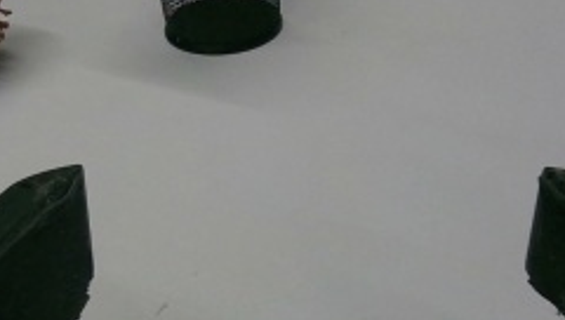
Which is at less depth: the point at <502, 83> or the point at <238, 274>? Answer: point at <238, 274>
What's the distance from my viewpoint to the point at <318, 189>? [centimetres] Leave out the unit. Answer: 23.2
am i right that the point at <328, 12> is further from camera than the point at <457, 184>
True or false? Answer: True.
